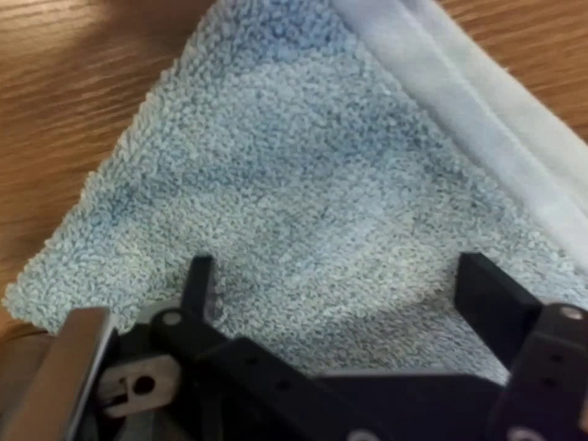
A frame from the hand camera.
- Using depth, how far is the point at x=31, y=215 from the point at x=585, y=350, in m? Tell me briefly.
- 0.185 m
- what depth is the towel near x=309, y=178 at
(Unit: m) Tell me briefly.
- 0.161 m, roughly.
- Depth order question: does the point at x=537, y=384 come after the point at x=135, y=160 going away from the camera?
- No
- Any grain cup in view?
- No
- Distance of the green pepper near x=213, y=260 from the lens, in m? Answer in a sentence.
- No green pepper in view, so I can't say.
